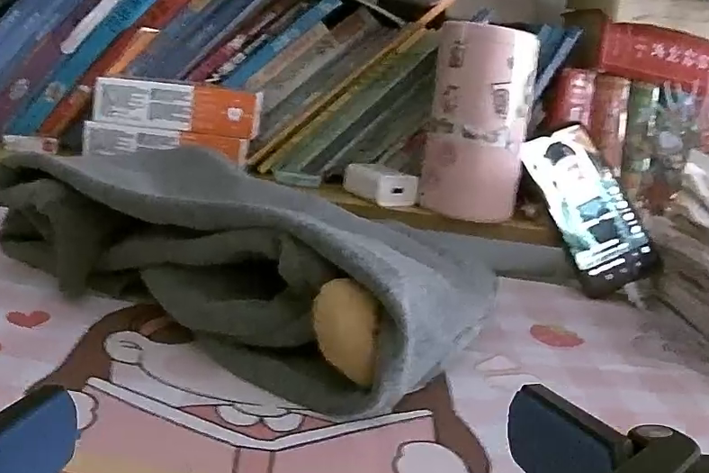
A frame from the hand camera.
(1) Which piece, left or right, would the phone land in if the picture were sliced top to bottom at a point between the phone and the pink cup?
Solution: Right.
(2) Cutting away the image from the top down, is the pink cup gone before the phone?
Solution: Yes.
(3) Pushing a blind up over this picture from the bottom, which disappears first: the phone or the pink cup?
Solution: The phone.
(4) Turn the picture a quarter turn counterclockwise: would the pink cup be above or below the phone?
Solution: Below.
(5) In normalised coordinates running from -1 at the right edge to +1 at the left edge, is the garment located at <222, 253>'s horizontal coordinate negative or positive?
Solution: Positive.
